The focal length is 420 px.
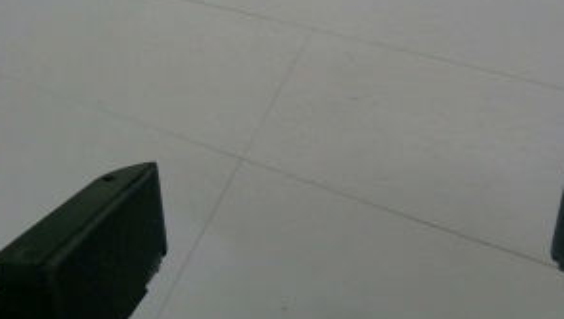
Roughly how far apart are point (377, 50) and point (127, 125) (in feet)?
0.484

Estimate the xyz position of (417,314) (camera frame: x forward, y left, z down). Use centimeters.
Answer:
(16.9, -5.7, 6.5)

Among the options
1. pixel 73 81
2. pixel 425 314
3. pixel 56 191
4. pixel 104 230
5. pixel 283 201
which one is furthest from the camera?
pixel 73 81

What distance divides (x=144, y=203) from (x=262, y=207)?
0.117m

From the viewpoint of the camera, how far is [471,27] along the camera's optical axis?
0.228 meters

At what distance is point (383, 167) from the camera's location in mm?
201

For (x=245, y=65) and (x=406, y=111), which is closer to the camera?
(x=406, y=111)

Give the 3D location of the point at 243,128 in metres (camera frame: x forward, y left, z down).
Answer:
(0.226, 0.020, -0.016)

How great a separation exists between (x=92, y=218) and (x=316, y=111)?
161mm

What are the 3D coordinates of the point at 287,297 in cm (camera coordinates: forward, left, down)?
(18.3, -0.3, 6.0)

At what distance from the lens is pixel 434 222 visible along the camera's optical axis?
184 millimetres

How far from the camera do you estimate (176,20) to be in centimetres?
27.2

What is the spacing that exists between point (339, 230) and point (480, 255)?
6.3 centimetres

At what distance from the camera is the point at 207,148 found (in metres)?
0.225

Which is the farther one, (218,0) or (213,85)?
(218,0)

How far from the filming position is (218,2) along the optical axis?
272mm

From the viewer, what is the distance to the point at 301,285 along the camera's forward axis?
0.184 m

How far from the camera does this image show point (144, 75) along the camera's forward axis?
0.256 metres

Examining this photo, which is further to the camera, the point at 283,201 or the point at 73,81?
the point at 73,81

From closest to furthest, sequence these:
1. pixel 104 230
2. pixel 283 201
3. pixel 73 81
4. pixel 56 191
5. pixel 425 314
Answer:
1. pixel 104 230
2. pixel 425 314
3. pixel 283 201
4. pixel 56 191
5. pixel 73 81

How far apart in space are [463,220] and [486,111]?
0.198ft

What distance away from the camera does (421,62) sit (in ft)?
0.733

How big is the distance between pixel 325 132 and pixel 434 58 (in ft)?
0.246
